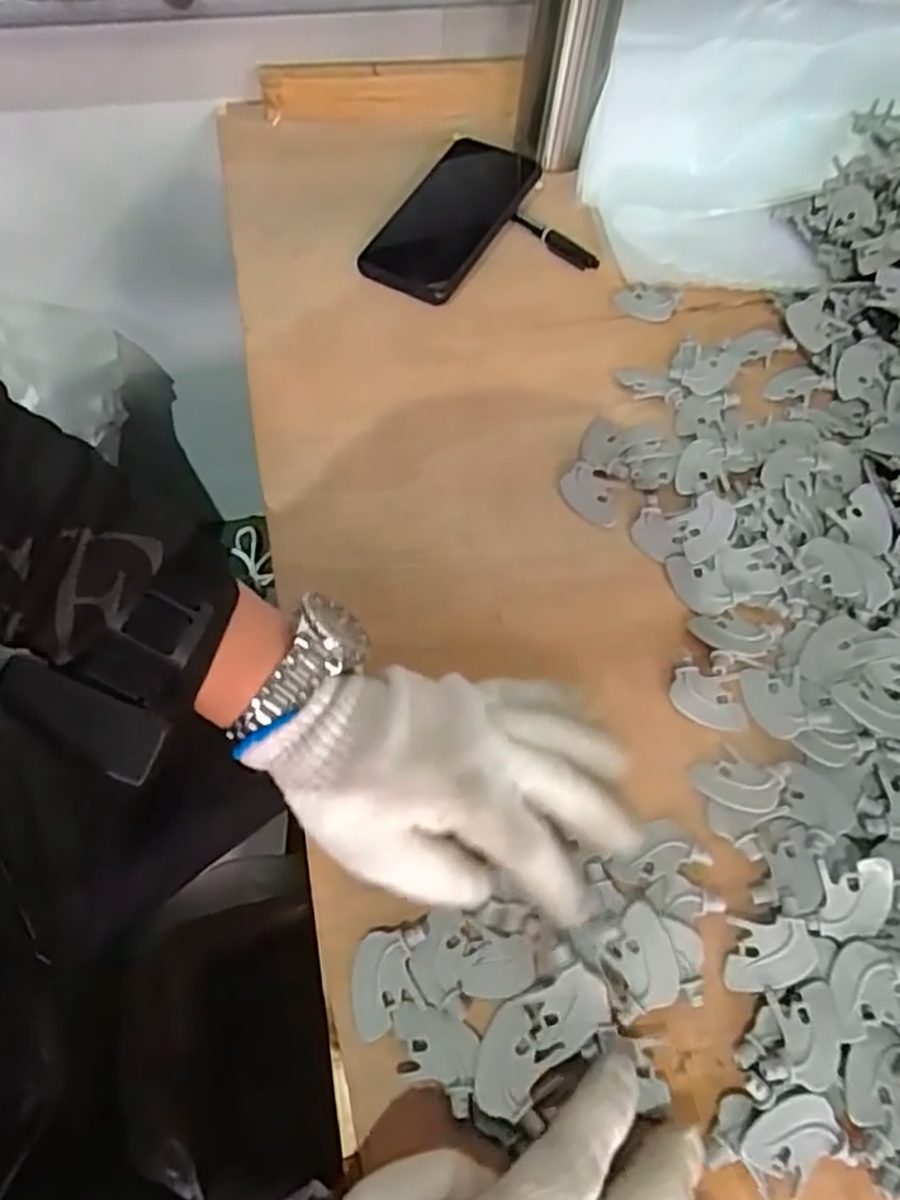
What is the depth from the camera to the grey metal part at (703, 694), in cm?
41.3
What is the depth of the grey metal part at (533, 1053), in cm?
32.4
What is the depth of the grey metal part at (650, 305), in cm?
56.0
